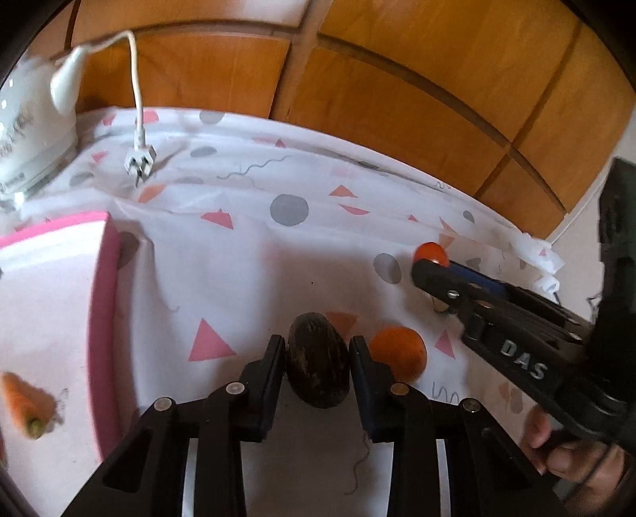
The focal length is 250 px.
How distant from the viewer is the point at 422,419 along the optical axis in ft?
0.197

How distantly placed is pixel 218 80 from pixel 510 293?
14.85 inches

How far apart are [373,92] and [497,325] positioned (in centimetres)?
31.8

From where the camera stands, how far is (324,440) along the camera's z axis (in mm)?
113

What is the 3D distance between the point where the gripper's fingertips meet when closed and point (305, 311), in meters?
0.031

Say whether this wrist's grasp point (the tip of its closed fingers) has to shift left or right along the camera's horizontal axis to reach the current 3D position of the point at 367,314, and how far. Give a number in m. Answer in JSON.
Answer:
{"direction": "right", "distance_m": 0.038}

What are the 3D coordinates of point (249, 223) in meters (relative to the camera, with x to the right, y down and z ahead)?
(-0.051, -0.042, 0.182)

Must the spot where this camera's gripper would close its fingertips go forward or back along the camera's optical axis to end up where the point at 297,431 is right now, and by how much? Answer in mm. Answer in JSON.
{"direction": "back", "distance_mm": 18}

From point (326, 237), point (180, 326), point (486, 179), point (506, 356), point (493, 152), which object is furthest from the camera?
point (486, 179)

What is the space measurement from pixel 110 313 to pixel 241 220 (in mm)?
118

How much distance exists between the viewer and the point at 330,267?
189 millimetres

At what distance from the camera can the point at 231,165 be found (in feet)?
0.734

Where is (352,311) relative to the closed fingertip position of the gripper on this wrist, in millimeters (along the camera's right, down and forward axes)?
(27, -10, 42)

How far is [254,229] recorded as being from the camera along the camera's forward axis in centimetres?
18.2

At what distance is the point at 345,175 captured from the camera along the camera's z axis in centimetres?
27.6

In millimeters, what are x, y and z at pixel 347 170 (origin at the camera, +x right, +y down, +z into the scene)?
(40, -133, 282)

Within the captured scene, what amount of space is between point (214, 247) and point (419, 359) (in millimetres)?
154

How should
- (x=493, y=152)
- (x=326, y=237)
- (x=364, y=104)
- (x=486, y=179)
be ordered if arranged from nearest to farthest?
(x=326, y=237) < (x=364, y=104) < (x=493, y=152) < (x=486, y=179)

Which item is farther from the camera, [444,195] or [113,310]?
[444,195]

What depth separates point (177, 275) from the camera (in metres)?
0.139

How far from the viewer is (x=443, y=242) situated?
0.232 m

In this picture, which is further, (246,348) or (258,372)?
(246,348)

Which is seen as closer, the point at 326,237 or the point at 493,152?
the point at 326,237

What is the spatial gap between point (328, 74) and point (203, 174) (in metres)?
0.202

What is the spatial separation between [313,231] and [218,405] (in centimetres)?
16.0

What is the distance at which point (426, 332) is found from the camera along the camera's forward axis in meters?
0.187

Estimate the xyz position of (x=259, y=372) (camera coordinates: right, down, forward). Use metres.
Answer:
(-0.022, 0.037, 0.089)
